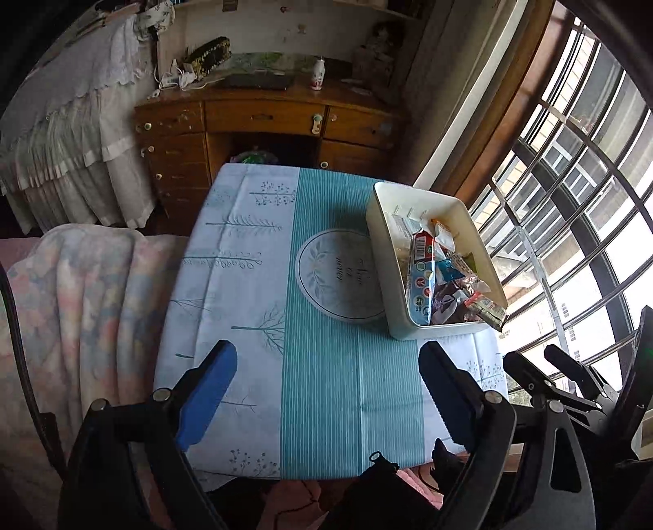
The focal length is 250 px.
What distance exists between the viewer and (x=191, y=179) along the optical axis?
106.9 cm

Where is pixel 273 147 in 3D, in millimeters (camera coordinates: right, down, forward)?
(-304, -765, 1327)

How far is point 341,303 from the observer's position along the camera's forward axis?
436 mm

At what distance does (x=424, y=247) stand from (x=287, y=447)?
36.9cm

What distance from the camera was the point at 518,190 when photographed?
61.9cm

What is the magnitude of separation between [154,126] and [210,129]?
28.8cm

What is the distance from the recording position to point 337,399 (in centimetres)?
34.9

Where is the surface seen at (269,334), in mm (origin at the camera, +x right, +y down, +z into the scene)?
(-88, 91, 384)

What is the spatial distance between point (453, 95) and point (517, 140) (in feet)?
0.898

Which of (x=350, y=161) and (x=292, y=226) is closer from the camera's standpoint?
(x=292, y=226)

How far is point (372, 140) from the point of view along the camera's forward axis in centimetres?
94.5

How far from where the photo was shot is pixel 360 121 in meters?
0.868

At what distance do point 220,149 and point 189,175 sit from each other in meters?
0.208

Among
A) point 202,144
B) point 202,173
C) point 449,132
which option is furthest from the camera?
point 202,173

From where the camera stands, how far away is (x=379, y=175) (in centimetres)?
110.8

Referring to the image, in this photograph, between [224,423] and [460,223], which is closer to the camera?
[224,423]

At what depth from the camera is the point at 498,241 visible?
790mm

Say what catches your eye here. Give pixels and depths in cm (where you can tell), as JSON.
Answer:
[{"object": "patterned blanket", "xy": [82, 294]}, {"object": "wooden desk", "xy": [265, 122], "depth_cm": 86.2}]
